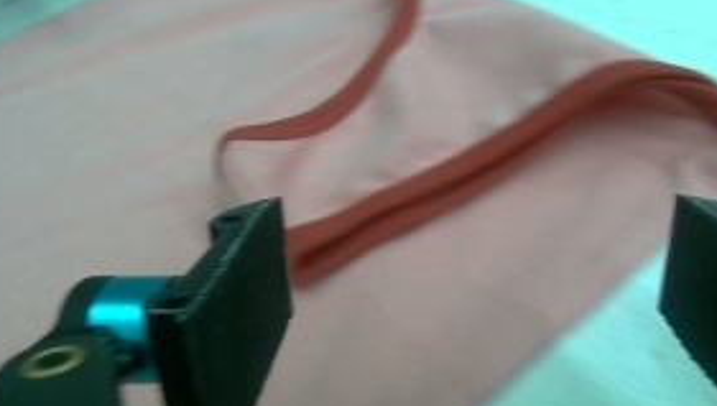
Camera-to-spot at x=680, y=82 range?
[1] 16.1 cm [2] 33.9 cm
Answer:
1
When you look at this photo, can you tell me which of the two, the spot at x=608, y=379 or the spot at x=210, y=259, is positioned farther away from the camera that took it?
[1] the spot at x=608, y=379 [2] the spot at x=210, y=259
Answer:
1
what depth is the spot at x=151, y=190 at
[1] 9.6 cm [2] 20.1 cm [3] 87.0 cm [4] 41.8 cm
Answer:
2
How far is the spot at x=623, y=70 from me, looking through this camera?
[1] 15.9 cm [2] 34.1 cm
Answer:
1
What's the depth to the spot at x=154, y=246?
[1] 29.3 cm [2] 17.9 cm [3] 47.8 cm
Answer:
2
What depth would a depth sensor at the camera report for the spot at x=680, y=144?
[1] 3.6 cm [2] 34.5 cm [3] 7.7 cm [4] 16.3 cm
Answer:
4
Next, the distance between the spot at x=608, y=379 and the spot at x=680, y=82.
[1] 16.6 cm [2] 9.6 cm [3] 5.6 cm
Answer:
2
